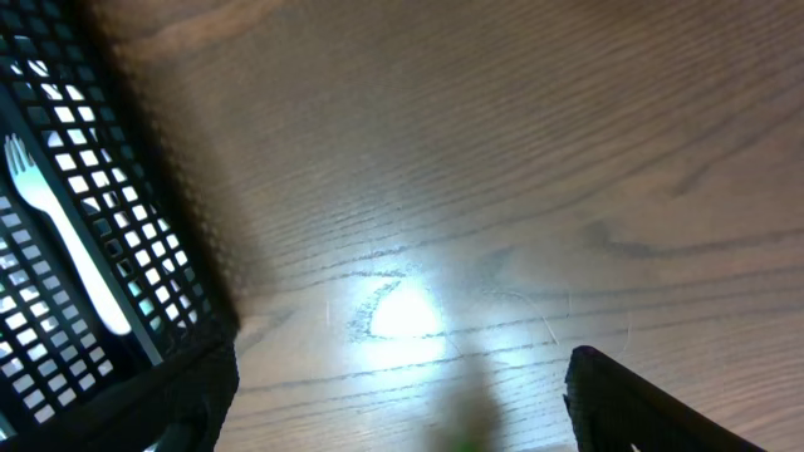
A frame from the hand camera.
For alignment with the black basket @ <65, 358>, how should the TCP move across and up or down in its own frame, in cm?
left by 22.9 cm; down by 12.8 cm
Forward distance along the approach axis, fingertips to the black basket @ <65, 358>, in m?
roughly 0.141 m
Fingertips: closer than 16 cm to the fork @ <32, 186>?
no
